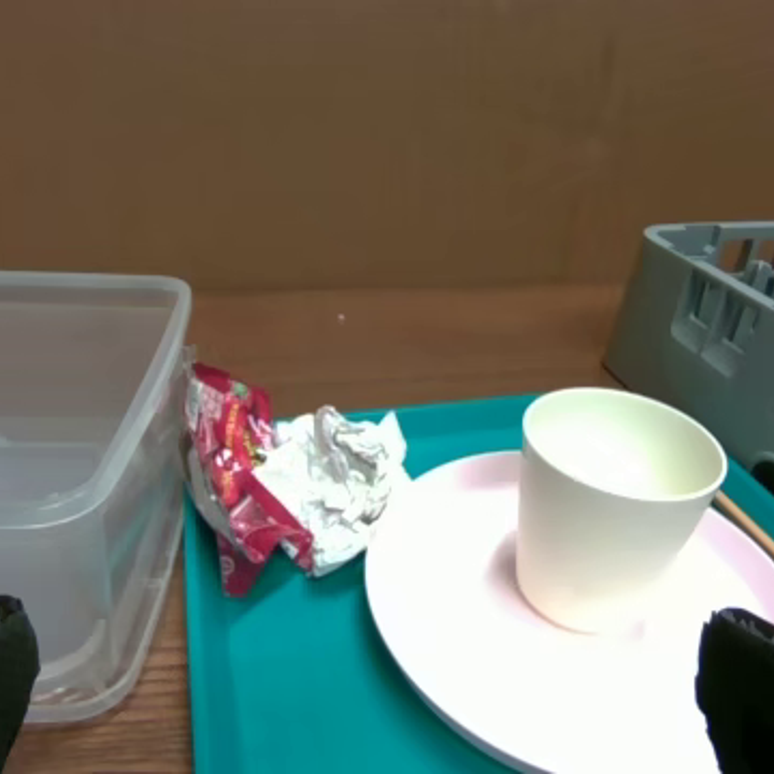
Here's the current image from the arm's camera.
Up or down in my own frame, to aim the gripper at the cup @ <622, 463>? down
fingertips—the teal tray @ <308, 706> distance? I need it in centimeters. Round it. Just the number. 19
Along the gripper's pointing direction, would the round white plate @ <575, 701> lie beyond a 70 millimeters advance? Yes.
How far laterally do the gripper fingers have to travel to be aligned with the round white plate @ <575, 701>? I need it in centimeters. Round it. right by 8
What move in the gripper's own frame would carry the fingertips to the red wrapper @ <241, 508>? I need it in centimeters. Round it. left by 6, down by 11, forward by 18
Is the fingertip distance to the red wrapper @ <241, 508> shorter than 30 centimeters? Yes.
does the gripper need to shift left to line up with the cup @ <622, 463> No.
